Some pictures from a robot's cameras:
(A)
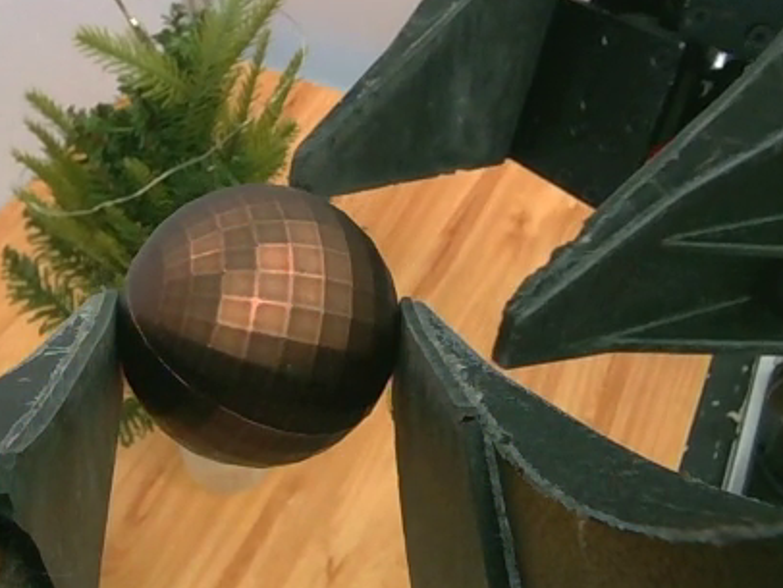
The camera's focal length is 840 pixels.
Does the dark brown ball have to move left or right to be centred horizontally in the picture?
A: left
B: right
B
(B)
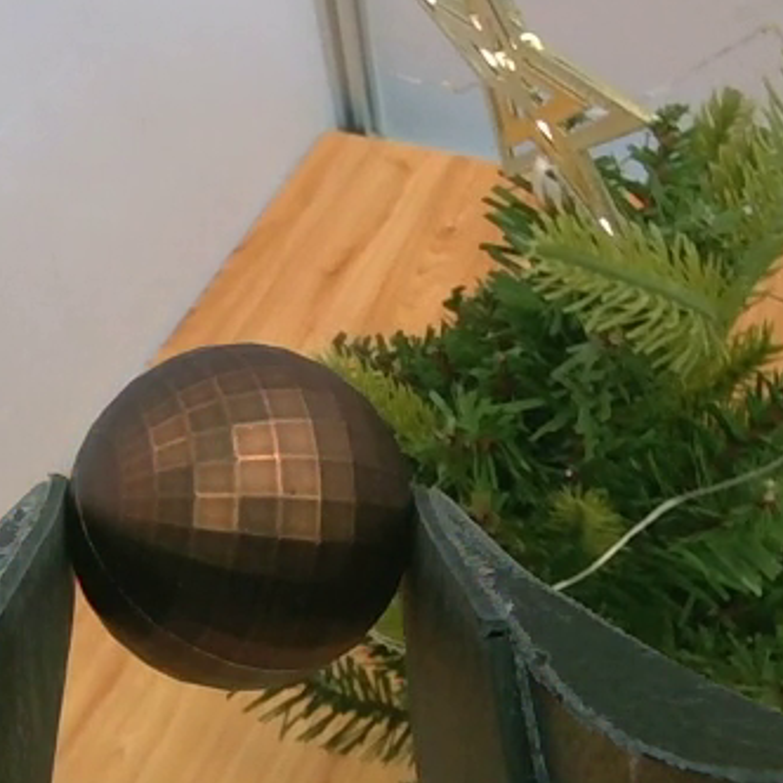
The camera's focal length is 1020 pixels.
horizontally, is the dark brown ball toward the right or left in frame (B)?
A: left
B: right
A
